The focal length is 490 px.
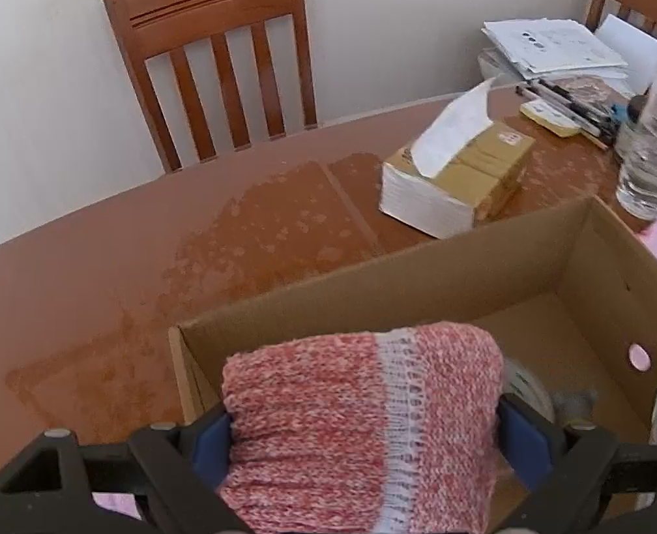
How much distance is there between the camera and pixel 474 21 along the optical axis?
111.0cm

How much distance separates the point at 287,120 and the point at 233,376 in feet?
3.36

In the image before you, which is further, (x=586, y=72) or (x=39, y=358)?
(x=586, y=72)

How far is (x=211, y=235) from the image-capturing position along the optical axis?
1.514 feet

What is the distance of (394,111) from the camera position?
57.8 cm

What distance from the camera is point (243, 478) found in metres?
0.12

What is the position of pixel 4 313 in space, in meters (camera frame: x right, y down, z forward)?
(-0.335, 0.044, 0.418)

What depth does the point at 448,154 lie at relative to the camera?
15.87 inches

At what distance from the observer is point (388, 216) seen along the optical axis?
45.9 centimetres

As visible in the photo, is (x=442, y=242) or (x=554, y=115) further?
(x=554, y=115)

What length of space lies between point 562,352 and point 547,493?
12.19 inches

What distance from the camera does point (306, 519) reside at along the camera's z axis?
0.355ft

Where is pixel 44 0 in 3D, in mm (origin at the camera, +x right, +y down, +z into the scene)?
(-554, -506, 707)

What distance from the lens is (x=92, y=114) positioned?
0.92 meters

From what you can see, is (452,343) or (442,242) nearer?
(452,343)

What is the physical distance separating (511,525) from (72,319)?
1.430 feet

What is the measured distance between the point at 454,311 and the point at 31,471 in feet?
1.00
